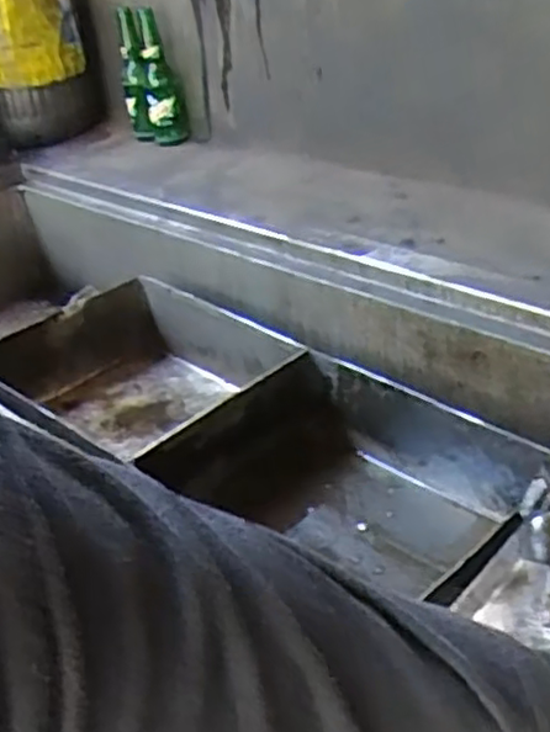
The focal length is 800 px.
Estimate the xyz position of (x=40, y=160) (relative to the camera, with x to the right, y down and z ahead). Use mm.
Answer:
(-451, -395, 1544)

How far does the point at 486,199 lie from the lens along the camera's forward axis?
1053 mm

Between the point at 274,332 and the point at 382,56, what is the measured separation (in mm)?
492

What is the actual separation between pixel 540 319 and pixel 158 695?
0.714 meters

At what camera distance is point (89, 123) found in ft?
5.182

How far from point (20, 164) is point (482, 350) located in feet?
3.356

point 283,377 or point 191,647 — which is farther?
point 283,377

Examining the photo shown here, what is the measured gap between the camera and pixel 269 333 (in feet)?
3.294

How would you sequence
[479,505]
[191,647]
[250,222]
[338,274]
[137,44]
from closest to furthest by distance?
[191,647], [479,505], [338,274], [250,222], [137,44]

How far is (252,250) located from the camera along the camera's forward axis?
1089mm

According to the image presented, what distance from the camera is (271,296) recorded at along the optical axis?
41.97 inches

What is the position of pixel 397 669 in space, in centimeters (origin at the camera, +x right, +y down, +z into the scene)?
(3.6, 8.9, 23.7)

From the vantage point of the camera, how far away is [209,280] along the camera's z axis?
3.845 ft

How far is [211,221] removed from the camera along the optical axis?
3.737 ft

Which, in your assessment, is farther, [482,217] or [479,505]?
[482,217]

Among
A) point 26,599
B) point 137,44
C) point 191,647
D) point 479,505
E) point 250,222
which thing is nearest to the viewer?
point 26,599

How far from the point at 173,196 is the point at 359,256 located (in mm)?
378

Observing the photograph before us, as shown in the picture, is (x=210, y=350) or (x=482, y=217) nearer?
(x=482, y=217)

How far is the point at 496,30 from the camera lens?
3.520 ft

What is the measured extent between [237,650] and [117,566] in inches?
1.48

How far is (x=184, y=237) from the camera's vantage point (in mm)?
1166

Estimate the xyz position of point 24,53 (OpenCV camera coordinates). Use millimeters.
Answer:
(-455, -567, 1453)

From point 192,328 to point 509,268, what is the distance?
0.451 m
